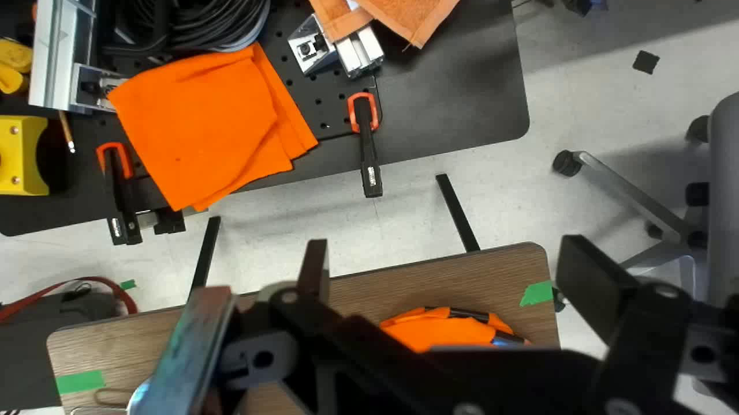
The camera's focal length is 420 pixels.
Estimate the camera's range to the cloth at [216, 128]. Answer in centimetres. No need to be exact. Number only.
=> 45
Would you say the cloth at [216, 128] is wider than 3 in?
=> yes
